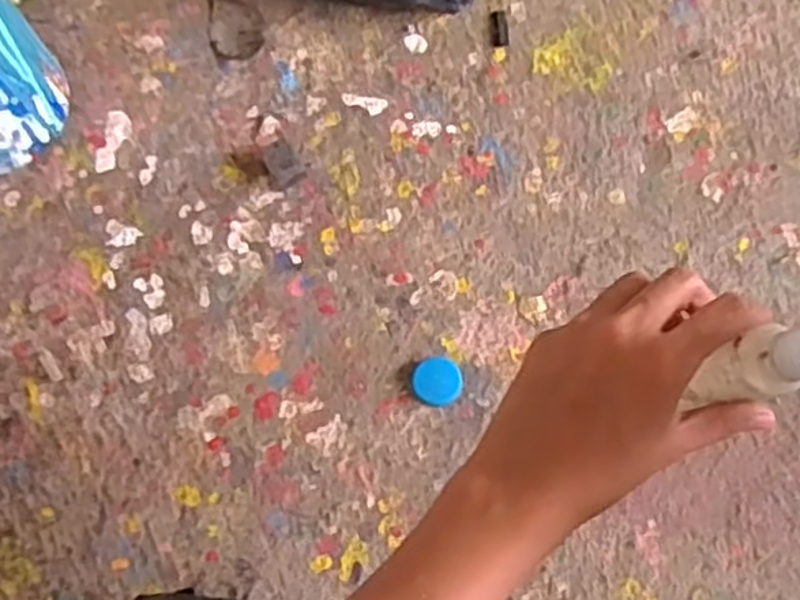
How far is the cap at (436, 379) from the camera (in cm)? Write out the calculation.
Opposite edges: (409, 382), (464, 382)
True size ≈ 3.5 cm
Size in the image = 464 − 409 = 55 px
Focal length ≈ 870 px
Depth = focal length × true size ÷ size in the image = 870 × 3.5 ÷ 55 = 55.4 cm
